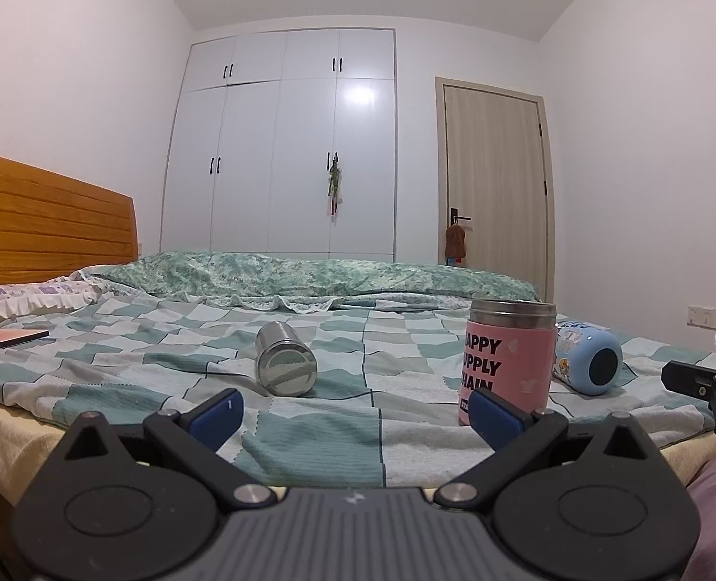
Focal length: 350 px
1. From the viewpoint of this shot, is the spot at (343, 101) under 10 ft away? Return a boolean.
true
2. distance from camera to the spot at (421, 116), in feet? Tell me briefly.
Approximately 7.8 ft.
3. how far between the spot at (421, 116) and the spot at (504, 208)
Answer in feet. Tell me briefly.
About 3.0 ft apart.
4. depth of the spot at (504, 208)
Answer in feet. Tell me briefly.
I'd say 7.9 ft.
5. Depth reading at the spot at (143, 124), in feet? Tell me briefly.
6.4 ft, roughly.
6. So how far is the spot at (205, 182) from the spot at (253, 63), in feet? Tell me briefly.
approx 3.5 ft
